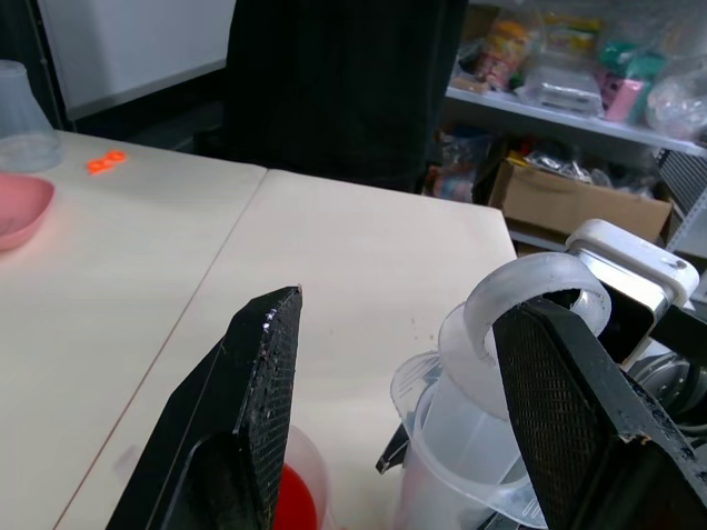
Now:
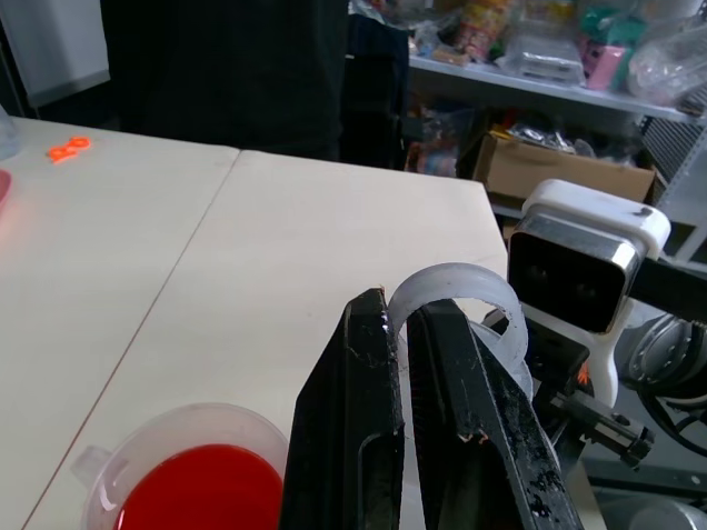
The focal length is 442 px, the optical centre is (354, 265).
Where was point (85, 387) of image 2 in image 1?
[117, 390]
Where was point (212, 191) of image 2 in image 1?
[240, 208]
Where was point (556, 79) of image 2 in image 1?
[574, 110]
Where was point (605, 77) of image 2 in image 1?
[623, 109]
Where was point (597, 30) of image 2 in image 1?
[616, 64]
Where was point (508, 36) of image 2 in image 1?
[528, 66]
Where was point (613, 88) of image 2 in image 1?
[631, 120]
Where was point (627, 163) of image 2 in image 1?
[644, 195]
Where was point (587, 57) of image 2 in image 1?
[606, 89]
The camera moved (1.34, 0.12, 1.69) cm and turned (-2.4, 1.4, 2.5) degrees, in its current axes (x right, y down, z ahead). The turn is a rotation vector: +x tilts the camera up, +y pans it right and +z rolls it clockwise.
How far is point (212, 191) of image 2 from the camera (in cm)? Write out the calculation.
Same point in image 1: (240, 208)
Lens distortion: small
With the camera's turn undone = (240, 208) rotated by (2.4, -1.4, -2.5) degrees = (225, 194)
Shift in x = 225 - 212 = 13 px
Pixels from centre = 225 - 354 = -129 px
Depth = (focal length × move right - pixels from centre × move ahead) / shift = (442 × 1.34 - (-129) × 1.69) / 13 = (592.28 - (-218.01)) / 13 = 810.29 / 13 = 62.3 cm
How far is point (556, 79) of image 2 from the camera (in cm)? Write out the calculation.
Same point in image 1: (574, 110)
Lens distortion: small
With the camera's turn undone = (574, 110) rotated by (2.4, -1.4, -2.5) degrees = (557, 82)
Shift in y = 82 - 79 = 3 px, too small to triangulate
Depth ≈ 133.4 cm
